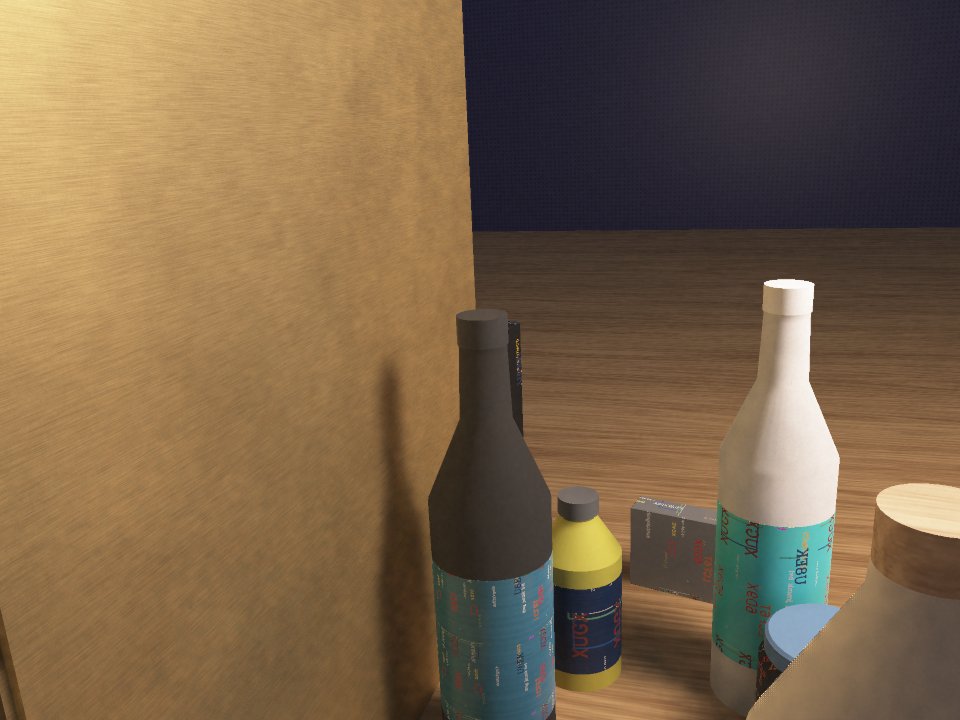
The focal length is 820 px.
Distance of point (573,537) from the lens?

58.5 cm

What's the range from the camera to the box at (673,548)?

71.0 cm

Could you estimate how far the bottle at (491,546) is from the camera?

47.1 cm

